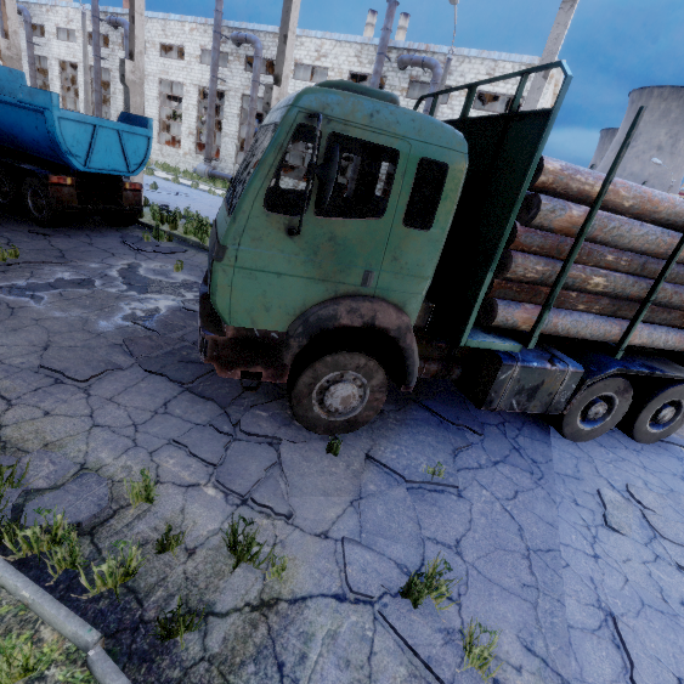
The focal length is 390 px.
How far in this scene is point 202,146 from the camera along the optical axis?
1509 inches

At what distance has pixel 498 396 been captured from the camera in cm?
523

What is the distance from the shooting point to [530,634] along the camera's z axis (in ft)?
10.5

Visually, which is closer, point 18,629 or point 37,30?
point 18,629

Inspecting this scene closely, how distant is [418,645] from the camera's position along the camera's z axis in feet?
9.40

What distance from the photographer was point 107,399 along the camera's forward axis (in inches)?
184

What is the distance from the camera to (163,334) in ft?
21.5

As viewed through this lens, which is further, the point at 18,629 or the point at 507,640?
the point at 507,640

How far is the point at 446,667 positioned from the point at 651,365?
19.5ft

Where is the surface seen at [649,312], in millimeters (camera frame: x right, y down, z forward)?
(4209, -380, 5506)

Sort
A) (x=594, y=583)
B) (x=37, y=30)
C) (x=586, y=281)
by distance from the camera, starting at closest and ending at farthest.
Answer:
(x=594, y=583)
(x=586, y=281)
(x=37, y=30)

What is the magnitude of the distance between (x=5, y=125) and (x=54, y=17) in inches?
1629

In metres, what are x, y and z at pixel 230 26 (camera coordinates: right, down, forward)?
(-8.57, -23.86, 30.43)

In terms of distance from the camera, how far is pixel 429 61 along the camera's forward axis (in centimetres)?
2487

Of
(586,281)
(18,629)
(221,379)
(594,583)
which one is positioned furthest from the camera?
(221,379)

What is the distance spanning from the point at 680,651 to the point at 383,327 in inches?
157

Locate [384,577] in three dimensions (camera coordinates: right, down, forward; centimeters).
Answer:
(37, 209, 335)

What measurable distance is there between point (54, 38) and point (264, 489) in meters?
53.4

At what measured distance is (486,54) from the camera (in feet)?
80.2

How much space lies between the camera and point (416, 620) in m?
3.07

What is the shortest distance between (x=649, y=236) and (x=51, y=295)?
909 cm

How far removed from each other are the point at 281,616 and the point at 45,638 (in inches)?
61.0

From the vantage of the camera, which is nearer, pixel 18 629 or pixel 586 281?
pixel 18 629
